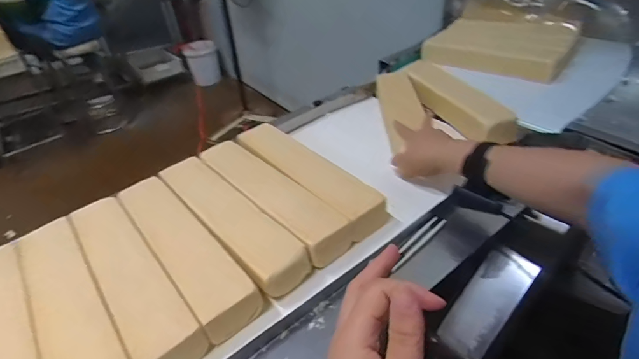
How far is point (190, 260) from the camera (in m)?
0.541
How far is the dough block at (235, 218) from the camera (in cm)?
61.0
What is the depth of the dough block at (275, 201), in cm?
64.9
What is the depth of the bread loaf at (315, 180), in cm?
68.7
